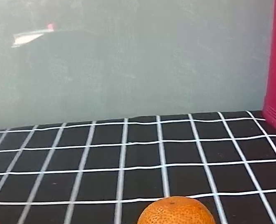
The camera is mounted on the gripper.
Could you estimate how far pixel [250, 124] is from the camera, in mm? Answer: Depth: 355 millimetres.
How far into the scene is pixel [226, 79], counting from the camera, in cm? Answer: 40.7 centimetres.
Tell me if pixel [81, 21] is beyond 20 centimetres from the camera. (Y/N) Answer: Y
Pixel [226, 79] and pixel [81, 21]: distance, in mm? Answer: Looks like 206 millimetres.
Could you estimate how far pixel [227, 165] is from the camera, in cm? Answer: The depth is 27.8 centimetres.
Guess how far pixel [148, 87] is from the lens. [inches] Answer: Somewhere near 16.3 inches.
